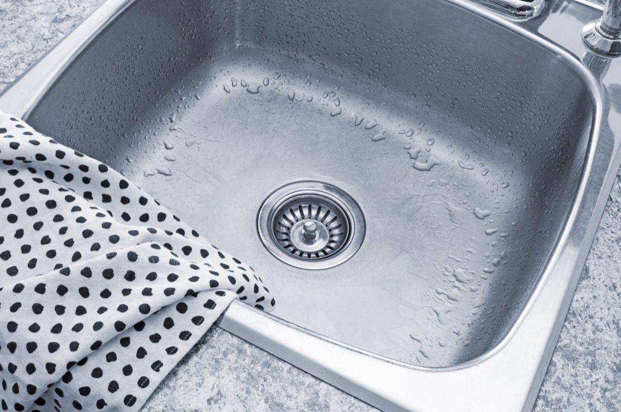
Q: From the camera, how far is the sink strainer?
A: 95.9 cm
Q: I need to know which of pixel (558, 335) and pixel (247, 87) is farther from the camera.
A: Pixel (247, 87)
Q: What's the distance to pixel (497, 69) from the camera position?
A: 94.0 cm
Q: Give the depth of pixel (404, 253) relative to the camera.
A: 92.9 cm
